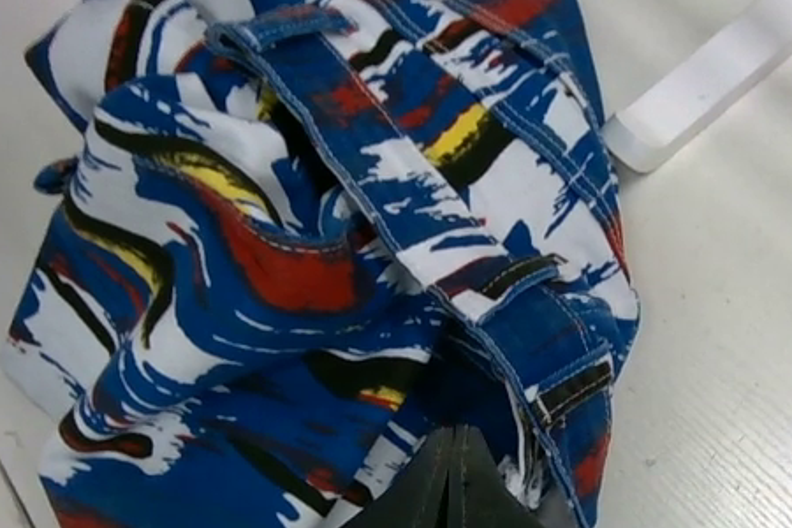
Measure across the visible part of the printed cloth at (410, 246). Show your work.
Actual size ≈ 26.2 cm
Endpoints: (41, 246), (620, 246)
Size in pixels = 620 − 41 = 579 px
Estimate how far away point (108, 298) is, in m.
0.31
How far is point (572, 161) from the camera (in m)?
0.29
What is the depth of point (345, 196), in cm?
25.9
